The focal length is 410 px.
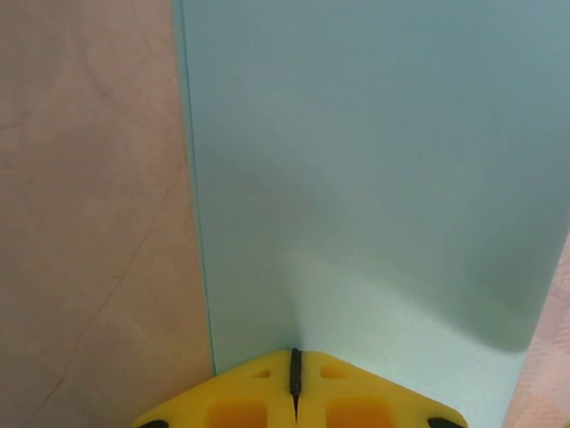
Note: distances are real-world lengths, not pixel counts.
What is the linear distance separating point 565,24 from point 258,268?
0.356ft

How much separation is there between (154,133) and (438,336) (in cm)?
11.8

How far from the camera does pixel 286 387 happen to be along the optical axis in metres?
0.07

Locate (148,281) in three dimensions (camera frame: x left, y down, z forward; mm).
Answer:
(21, 10, 63)

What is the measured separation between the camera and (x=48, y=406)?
6.0 centimetres

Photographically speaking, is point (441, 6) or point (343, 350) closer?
point (441, 6)

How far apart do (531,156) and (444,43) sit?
66 millimetres

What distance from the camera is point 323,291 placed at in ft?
0.29

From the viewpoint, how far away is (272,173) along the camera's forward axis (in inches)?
2.74

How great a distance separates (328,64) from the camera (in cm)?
6.8

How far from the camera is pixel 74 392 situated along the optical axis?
62mm

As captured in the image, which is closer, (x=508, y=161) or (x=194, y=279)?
(x=194, y=279)

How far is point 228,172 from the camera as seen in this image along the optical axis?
0.211 ft

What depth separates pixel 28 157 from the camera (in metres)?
0.05

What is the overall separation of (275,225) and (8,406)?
4.7 centimetres

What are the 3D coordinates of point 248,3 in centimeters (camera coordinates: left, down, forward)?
(0.5, -2.9, 5.6)

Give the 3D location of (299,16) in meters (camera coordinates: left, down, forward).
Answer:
(-0.002, -0.029, 0.061)

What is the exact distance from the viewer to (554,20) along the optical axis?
0.351ft

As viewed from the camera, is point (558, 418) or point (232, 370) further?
point (558, 418)

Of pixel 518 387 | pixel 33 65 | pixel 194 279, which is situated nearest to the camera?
pixel 33 65

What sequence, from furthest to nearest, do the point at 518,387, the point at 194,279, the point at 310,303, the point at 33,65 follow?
the point at 518,387 → the point at 310,303 → the point at 194,279 → the point at 33,65
